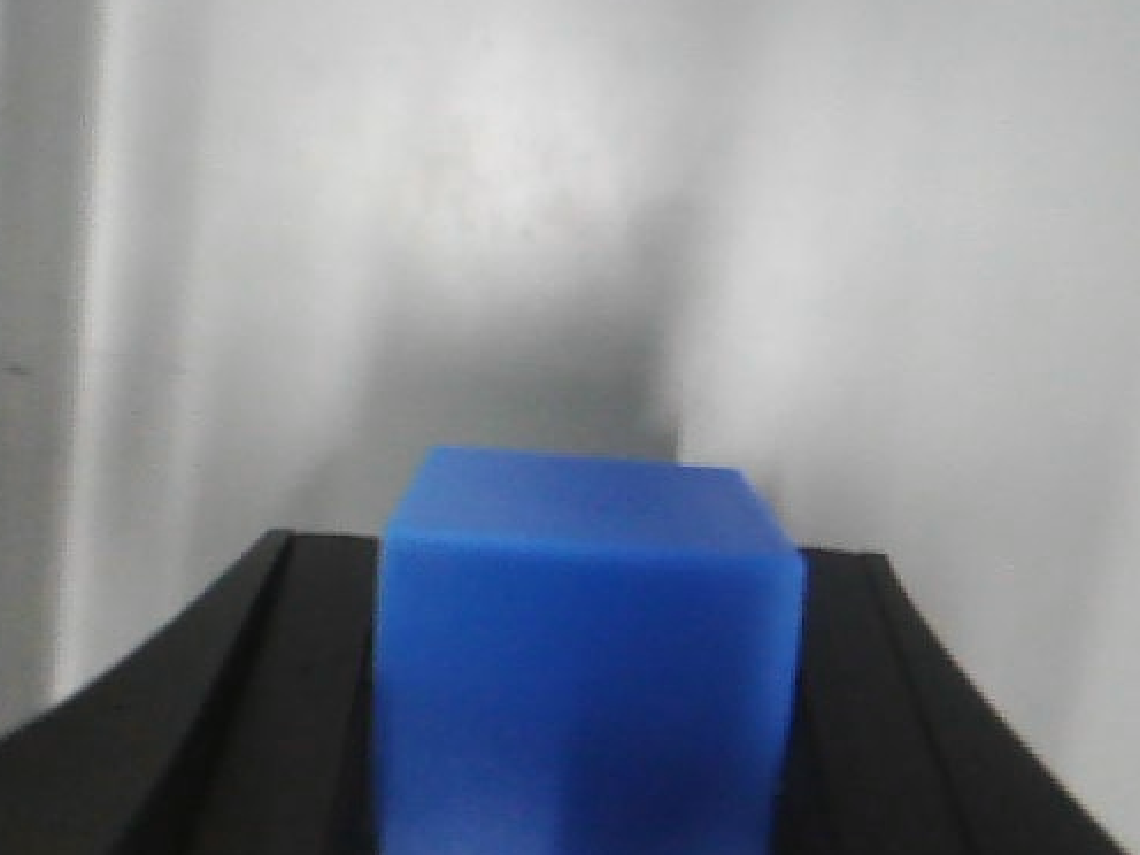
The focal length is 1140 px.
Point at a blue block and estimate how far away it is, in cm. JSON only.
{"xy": [589, 617], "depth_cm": 9.7}
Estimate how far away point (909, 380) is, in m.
0.161
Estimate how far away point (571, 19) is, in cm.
15.2
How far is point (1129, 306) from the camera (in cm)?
16.2
